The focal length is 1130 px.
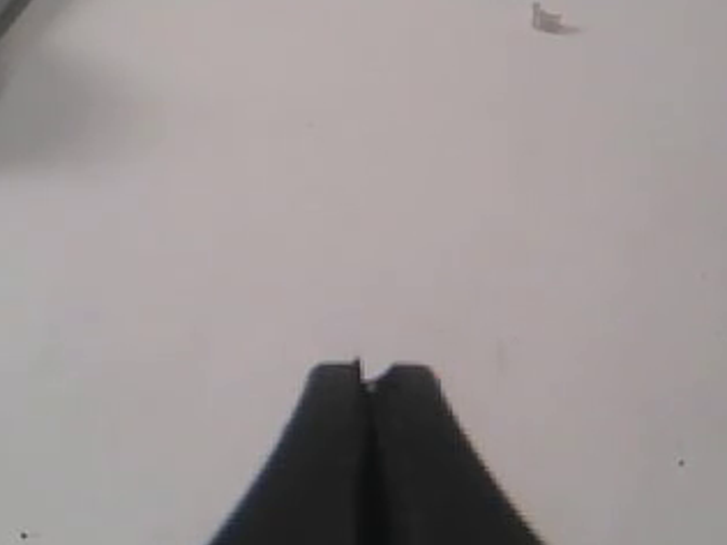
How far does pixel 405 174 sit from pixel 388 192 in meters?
0.013

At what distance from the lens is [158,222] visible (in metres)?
0.400

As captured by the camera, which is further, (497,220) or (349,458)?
(497,220)

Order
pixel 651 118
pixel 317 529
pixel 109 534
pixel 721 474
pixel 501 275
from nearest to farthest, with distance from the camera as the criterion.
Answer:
pixel 317 529
pixel 109 534
pixel 721 474
pixel 501 275
pixel 651 118

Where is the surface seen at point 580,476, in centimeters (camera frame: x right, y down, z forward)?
(6.3, 5.8, 33.9)

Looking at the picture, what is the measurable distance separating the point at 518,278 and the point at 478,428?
2.73 inches

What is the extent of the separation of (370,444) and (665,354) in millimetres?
296

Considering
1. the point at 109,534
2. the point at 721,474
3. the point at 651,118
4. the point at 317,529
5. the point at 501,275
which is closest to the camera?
the point at 317,529

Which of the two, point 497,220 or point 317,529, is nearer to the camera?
point 317,529

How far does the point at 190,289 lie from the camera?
377mm

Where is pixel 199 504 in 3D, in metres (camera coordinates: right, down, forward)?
(-0.045, 0.062, 0.318)

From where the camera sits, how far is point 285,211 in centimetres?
41.0

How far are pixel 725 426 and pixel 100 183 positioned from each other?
228mm

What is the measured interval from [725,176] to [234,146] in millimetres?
195

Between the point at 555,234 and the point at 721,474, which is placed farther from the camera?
the point at 555,234

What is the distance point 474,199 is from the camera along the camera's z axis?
1.398 feet

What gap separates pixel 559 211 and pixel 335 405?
0.330 metres

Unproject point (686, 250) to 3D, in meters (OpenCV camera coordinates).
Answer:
(0.117, -0.008, 0.416)

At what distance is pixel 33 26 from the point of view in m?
0.483

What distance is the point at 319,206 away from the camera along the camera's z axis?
0.414 metres

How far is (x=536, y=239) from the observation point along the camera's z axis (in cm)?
41.3

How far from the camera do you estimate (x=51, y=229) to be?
1.285 ft

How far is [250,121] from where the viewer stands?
448 millimetres
